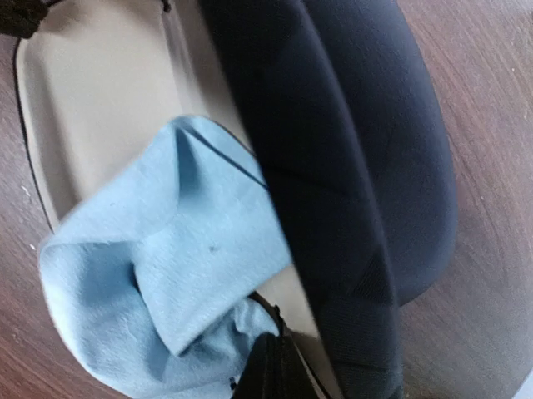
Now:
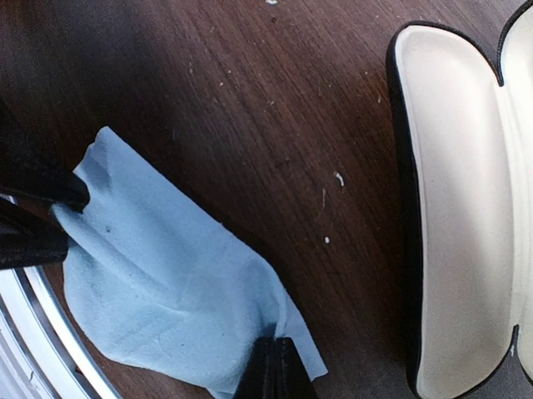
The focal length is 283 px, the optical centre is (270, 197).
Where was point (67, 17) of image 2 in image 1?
out of view
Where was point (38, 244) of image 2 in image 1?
out of view
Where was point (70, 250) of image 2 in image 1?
moved
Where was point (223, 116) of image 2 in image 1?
out of view
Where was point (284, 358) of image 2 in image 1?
on the gripper
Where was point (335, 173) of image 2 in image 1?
[21, 187]
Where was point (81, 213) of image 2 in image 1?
out of view
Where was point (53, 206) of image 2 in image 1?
moved
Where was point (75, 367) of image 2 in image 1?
out of view
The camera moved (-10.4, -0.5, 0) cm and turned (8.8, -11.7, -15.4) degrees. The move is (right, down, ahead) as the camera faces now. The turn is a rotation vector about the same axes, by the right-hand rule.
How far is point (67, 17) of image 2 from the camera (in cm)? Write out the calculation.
Same point in image 1: out of view, so can't triangulate
Estimated depth ~ 10.5 cm
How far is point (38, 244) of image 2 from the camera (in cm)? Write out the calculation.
Same point in image 1: out of view, so can't triangulate
Estimated depth ~ 7.1 cm
